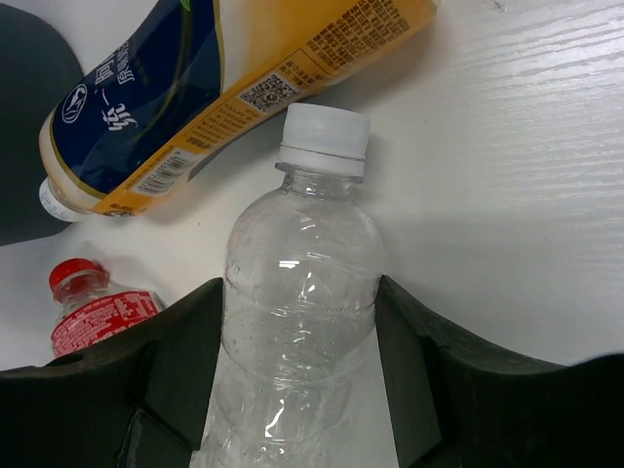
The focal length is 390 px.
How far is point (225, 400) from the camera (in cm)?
13.9
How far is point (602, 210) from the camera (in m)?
0.125
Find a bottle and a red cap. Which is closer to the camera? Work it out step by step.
Bottle: at (304, 267), depth ≈ 12.8 cm
Red cap: at (70, 267), depth ≈ 24.9 cm
Depths: 12.8 < 24.9
Answer: bottle
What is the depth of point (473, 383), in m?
0.060
